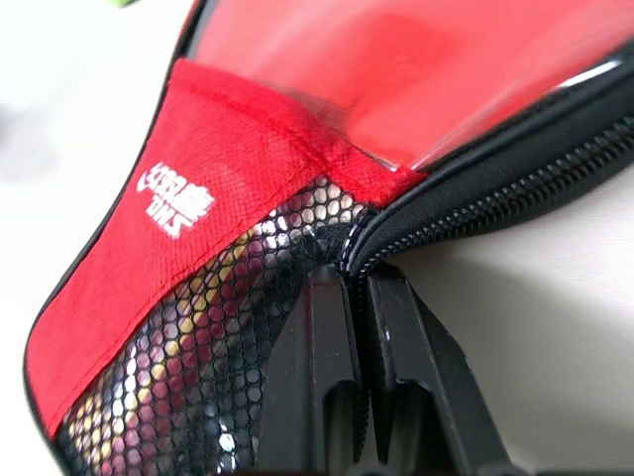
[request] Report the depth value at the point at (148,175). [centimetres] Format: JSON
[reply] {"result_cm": 12.7}
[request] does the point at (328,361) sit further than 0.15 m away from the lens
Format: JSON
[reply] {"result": false}
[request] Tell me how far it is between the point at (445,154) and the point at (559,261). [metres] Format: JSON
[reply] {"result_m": 0.035}
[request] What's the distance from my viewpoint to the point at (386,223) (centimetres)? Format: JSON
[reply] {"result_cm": 8.2}
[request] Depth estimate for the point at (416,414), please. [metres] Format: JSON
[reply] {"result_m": 0.062}
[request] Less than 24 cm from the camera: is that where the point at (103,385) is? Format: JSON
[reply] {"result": true}
